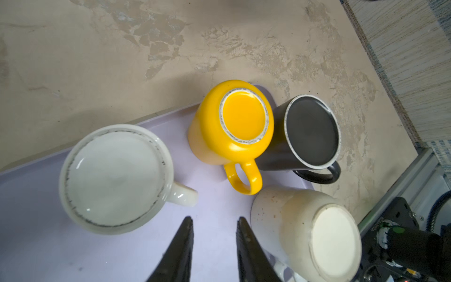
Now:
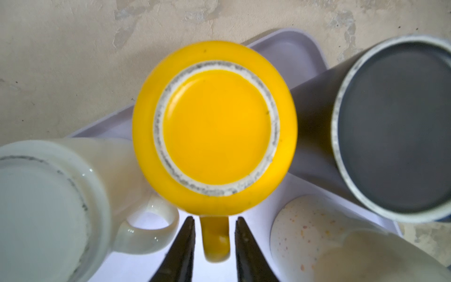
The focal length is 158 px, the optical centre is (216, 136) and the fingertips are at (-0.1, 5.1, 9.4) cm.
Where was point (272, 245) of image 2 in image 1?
[252, 220]
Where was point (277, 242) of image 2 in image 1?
[256, 214]
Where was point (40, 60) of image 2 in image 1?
[83, 78]
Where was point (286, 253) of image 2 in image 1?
[263, 216]
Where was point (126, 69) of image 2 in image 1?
[153, 92]
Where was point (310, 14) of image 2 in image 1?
[266, 78]
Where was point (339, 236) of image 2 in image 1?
[291, 194]
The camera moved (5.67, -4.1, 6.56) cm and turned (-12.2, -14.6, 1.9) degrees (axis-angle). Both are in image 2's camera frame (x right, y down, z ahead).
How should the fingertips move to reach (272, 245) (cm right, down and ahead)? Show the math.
In image 1: (252, 220)
Lens distortion: small
With the camera's turn undone = (252, 220) rotated by (12.2, 14.6, -1.9) degrees = (295, 184)
Parallax in y = 184 - 245 = -61 px
Pixels from centre = 184 - 136 = 48 px
Depth = (focal length * move down - pixels from centre * move ahead) / parallax = (158 * (-4.1) - 48 * 6.56) / (-61) = (-647.8 - 314.88) / (-61) = -962.68 / (-61) = 15.8 cm
Right of the camera: about 5.6 cm
Down from the camera: about 10.2 cm
Offset = (right, down, depth) - fingertips = (5.6, 10.2, 15.8) - (-0.1, 5.1, 9.4) = (5.7, 5.1, 6.4) cm
Between the fingers? no
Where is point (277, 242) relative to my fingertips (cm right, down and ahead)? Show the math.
In image 1: (256, 214)
Lens distortion: small
With the camera's turn undone = (256, 214) rotated by (12.2, 14.6, -1.9) degrees = (300, 179)
Parallax in y = 179 - 242 = -63 px
Pixels from centre = 179 - 136 = 43 px
Depth = (focal length * move down - pixels from centre * move ahead) / parallax = (158 * (-4.1) - 43 * 6.56) / (-63) = (-647.8 - 282.08) / (-63) = -929.88 / (-63) = 14.8 cm
Right of the camera: about 5.7 cm
Down from the camera: about 9.3 cm
Offset = (right, down, depth) - fingertips = (5.7, 9.3, 14.8) - (-0.1, 5.1, 9.4) = (5.8, 4.2, 5.4) cm
Between the fingers? no
